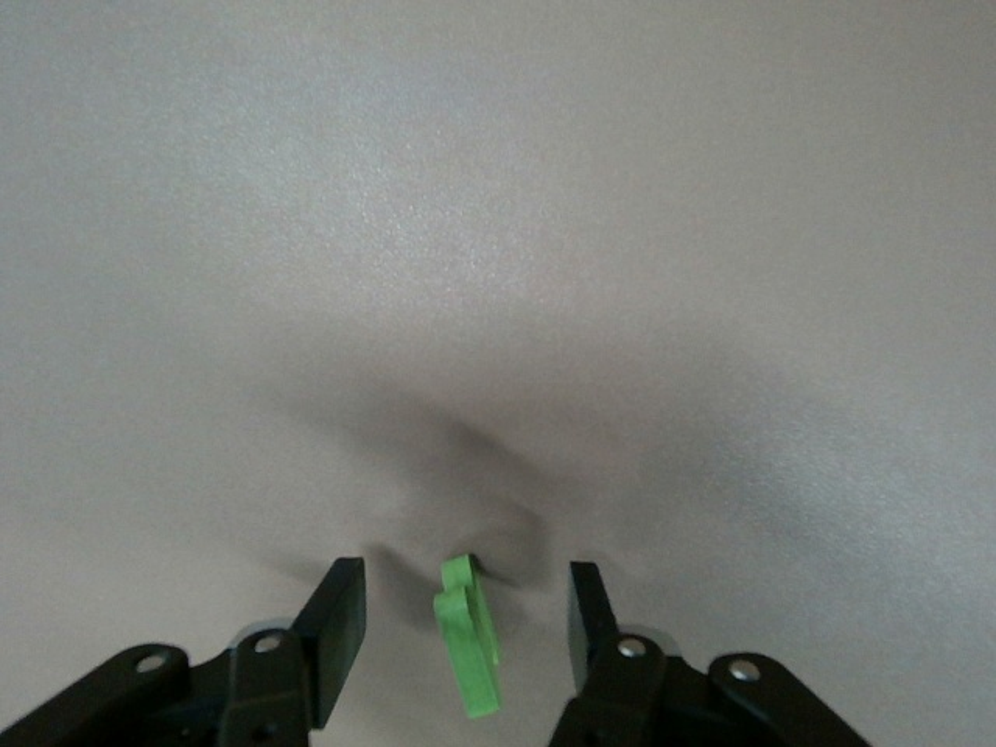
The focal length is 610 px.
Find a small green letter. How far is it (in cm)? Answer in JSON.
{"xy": [469, 635], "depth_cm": 14.5}
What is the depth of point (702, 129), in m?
0.156
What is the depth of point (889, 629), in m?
0.170
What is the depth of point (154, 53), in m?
0.155
